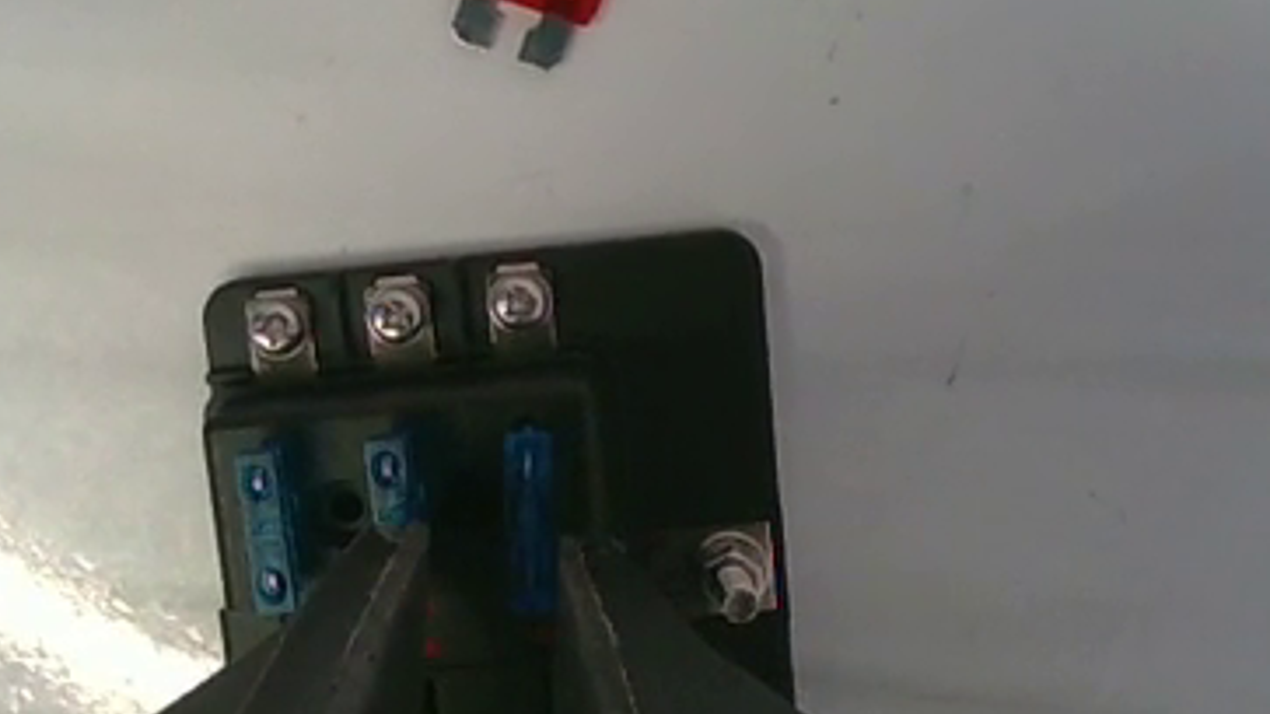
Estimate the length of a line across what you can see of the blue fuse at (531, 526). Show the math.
Physical size ≈ 2.1 cm
Edges: (527, 428), (535, 613)
Size in pixels = √((535 - 527)² + (613 - 428)²) = 185 px
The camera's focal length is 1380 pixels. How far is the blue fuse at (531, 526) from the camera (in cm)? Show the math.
Depth = focal length · physical size / size in pixels = 1380 · 2.1 / 185 = 15.7 cm
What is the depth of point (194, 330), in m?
0.18
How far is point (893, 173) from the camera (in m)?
0.17
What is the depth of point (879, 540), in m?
0.18
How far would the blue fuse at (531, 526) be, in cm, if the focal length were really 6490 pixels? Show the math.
Depth = focal length · physical size / size in pixels = 6490 · 2.1 / 185 = 73.7 cm
